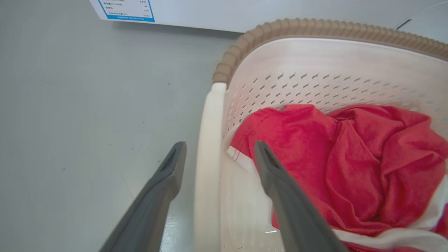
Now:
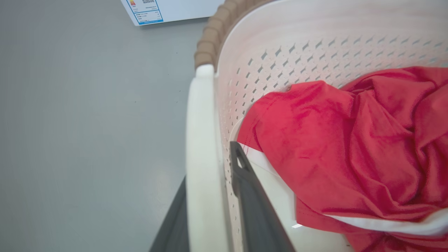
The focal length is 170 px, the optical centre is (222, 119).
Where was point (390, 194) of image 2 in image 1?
[354, 210]
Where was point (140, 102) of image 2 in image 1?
[149, 96]
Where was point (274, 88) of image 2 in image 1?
[271, 104]
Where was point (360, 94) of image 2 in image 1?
[342, 122]
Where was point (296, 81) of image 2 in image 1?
[291, 102]
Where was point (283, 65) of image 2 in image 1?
[282, 87]
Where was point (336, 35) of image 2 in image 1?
[328, 71]
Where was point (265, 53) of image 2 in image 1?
[269, 75]
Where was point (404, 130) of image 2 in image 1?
[373, 158]
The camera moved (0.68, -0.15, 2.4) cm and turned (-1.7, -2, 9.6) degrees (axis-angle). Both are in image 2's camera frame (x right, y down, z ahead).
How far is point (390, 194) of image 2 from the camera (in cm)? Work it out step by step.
In image 1: (354, 210)
Lens distortion: too large to triangulate
Depth by eye ≈ 13.9 cm
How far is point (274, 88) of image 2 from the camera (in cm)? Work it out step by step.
In image 1: (271, 104)
Lens distortion: small
With the camera's turn undone = (271, 104) rotated by (1.7, 2, -9.6) degrees = (274, 90)
Shift in y = 90 - 88 = 2 px, too small to triangulate
Depth by eye ≈ 17.1 cm
